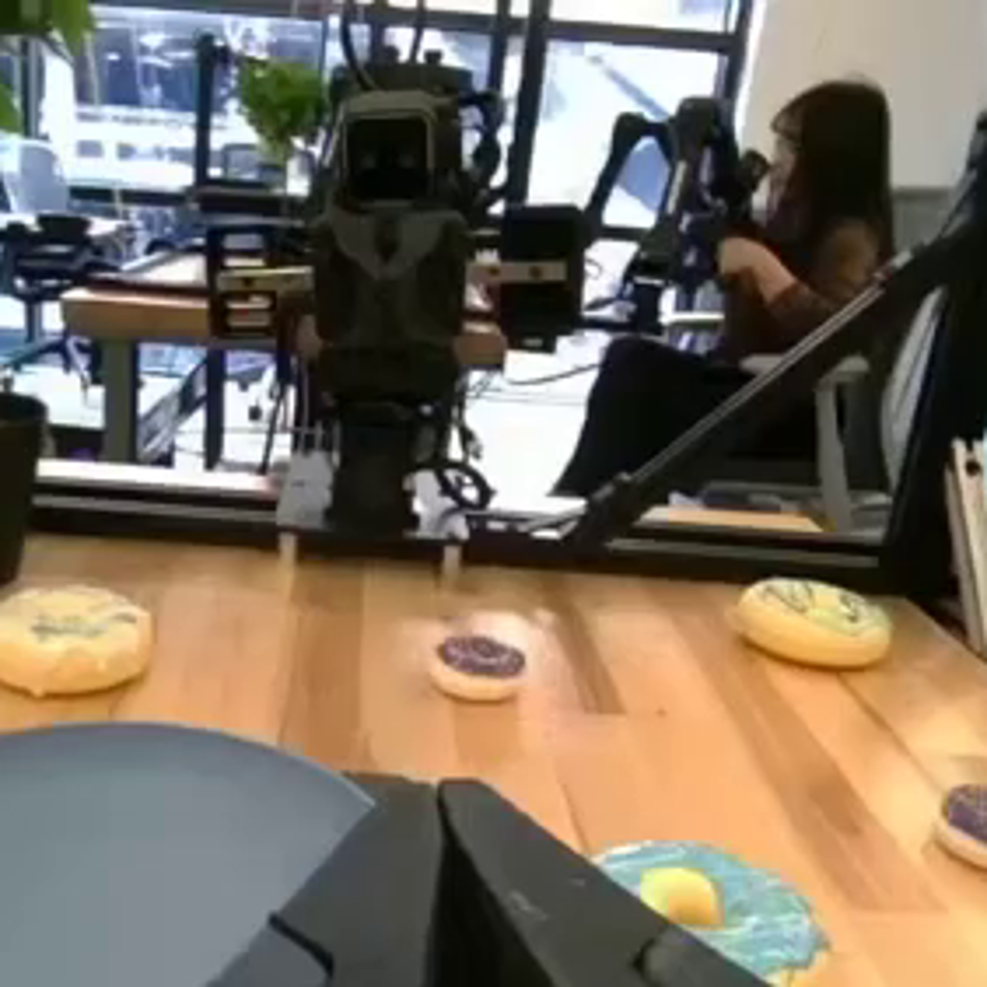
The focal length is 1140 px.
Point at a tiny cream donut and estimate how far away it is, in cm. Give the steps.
Position in the image: (477, 666)
Edges: (428, 668), (523, 668)
Size in pixels = 523 - 428 = 95 px
True size: about 4.8 cm
Distance from the camera = focal length * true size / size in pixels = 1140 * 4.8 / 95 = 57.6 cm
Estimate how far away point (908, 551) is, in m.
0.754
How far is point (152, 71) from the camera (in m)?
3.647
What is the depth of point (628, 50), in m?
3.405
